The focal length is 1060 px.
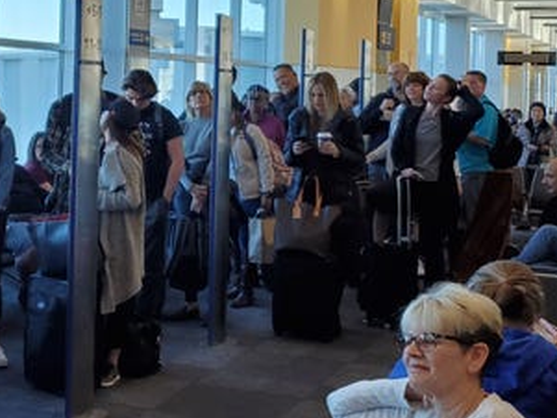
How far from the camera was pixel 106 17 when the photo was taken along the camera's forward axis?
10003 millimetres

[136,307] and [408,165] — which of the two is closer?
[136,307]

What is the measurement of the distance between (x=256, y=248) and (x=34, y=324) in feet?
7.42

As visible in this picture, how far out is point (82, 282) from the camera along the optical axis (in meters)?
4.47

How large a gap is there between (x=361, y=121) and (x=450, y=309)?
19.5 ft

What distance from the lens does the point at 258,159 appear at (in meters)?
6.58

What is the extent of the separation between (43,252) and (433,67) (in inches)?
784

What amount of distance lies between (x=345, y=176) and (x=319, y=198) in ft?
0.75

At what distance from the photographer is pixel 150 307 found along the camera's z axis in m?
5.99

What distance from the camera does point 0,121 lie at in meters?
5.54

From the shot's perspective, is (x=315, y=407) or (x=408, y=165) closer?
(x=315, y=407)

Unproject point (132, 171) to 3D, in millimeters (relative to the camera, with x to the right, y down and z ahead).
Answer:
(-686, -178, 4939)

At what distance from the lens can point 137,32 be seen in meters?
10.1

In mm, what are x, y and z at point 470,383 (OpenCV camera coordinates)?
(343, 315, 1983)

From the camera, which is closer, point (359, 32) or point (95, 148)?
point (95, 148)

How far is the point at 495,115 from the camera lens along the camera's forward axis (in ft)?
24.2

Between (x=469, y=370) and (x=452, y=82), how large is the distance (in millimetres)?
4934

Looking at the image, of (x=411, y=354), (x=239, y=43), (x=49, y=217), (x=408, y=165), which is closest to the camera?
(x=411, y=354)

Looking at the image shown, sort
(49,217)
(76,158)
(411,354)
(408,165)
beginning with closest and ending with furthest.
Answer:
1. (411,354)
2. (76,158)
3. (49,217)
4. (408,165)

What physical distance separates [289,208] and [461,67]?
18052 millimetres

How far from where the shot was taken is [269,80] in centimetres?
1522

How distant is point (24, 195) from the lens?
6.62 metres

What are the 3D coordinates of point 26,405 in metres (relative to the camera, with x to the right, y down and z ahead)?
(-1.14, 0.89, 4.72)
